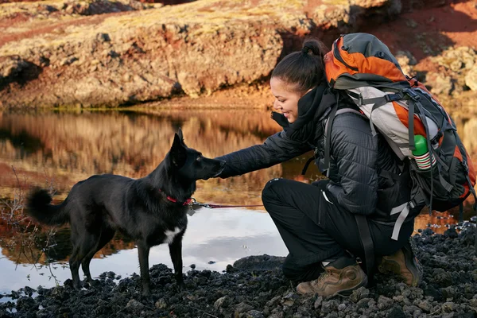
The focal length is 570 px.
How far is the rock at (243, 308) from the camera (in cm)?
364.5
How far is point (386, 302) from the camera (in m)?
3.543
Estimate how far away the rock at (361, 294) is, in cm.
367.8
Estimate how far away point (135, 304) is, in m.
3.896
